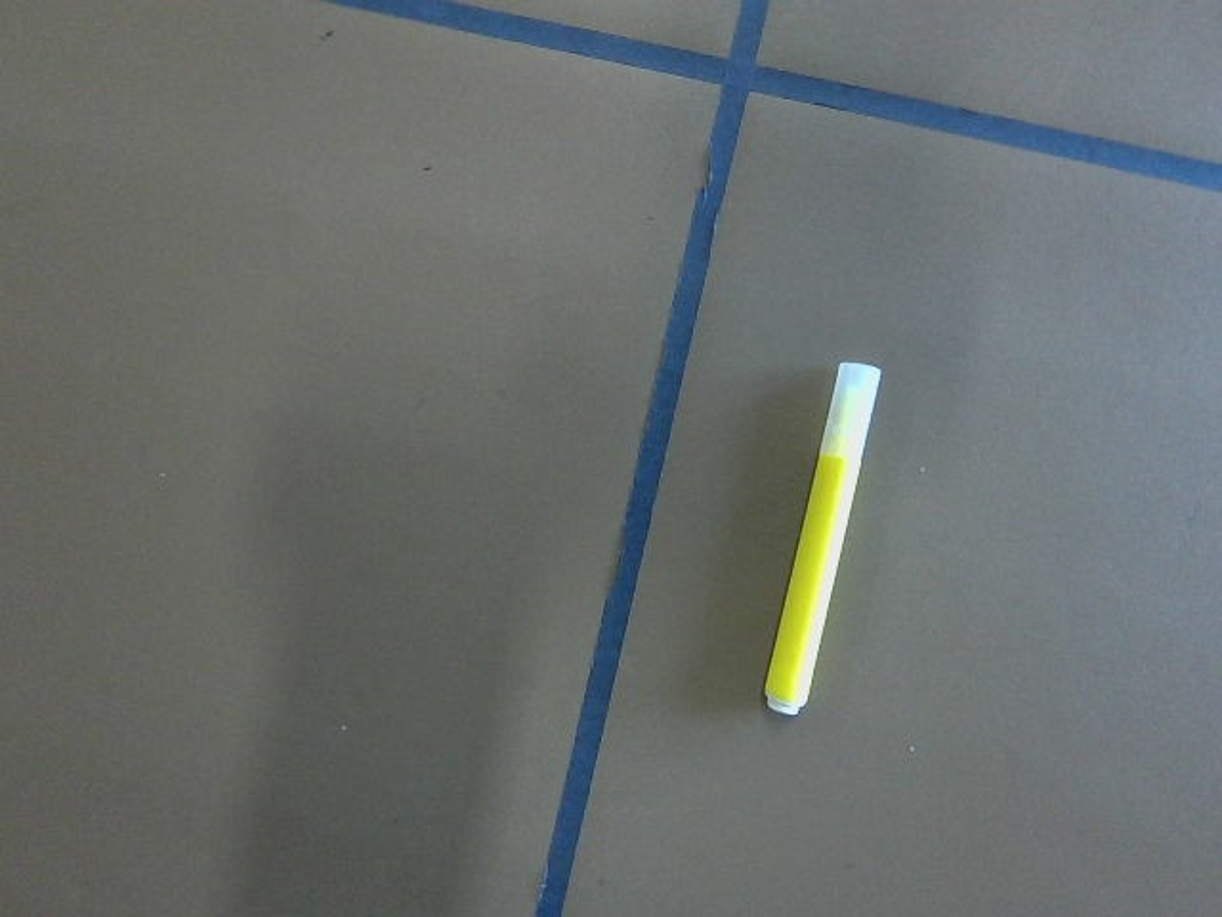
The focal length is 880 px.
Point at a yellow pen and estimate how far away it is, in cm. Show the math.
Pixel: (791, 669)
Edges: (782, 711), (860, 364)
Span in the image = √((860 - 782)² + (711 - 364)²) = 356 px
Physical span ≈ 13.2 cm
Distance = focal length · physical span / span in the image = 880 · 13.2 / 356 = 32.6 cm
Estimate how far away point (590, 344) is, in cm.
34.1
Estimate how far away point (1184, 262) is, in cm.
33.4
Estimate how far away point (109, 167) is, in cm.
34.6
